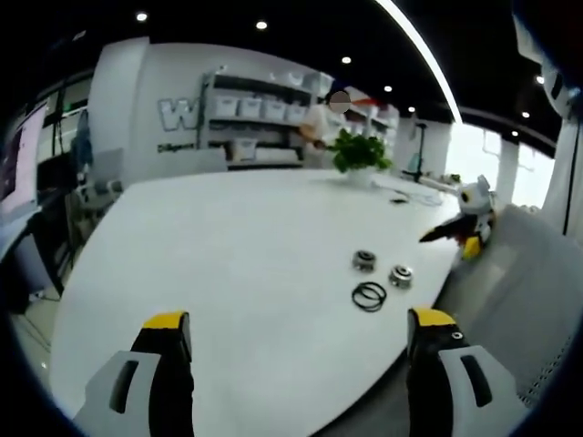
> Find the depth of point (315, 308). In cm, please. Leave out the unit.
22.3
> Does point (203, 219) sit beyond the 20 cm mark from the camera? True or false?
True.
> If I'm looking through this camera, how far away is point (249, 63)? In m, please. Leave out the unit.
2.095
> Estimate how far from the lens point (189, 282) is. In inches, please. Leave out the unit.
9.1
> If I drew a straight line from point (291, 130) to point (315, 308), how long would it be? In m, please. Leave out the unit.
3.136
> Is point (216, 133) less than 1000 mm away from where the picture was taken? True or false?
False.
